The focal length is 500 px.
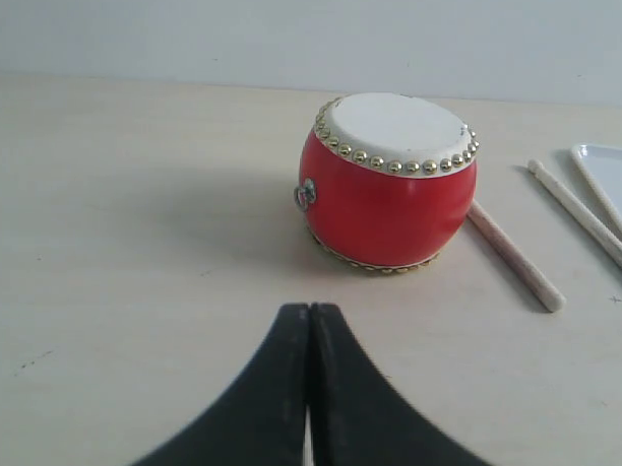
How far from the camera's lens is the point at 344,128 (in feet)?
1.18

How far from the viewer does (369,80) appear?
2.252 ft

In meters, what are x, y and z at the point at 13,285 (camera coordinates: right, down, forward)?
(-0.208, 0.037, 0.355)

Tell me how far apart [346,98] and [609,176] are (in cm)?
36.0

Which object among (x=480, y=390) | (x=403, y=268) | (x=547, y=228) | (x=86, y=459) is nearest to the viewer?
(x=86, y=459)

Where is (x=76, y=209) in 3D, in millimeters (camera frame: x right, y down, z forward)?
(-200, -20, 428)

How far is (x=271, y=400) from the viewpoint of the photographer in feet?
0.25

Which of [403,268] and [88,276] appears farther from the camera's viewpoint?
[403,268]

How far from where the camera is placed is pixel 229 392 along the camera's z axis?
8.0cm

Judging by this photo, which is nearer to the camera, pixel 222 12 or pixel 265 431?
pixel 265 431

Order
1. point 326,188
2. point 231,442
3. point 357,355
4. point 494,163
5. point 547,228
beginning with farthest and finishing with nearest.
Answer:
point 494,163 → point 547,228 → point 326,188 → point 357,355 → point 231,442

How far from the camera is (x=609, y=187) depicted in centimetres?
55.2

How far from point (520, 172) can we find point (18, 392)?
51.2cm

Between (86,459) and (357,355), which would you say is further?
(86,459)

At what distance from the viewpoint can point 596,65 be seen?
705mm

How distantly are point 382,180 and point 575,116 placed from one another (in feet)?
1.68

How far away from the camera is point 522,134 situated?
2.117 ft

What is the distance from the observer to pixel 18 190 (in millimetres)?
442

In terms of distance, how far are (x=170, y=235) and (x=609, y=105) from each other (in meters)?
0.69

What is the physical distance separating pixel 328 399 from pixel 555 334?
346mm

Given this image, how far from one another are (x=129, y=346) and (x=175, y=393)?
0.05 meters

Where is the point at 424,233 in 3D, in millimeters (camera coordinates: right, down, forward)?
(83, 0, 365)

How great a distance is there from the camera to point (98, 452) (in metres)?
0.27
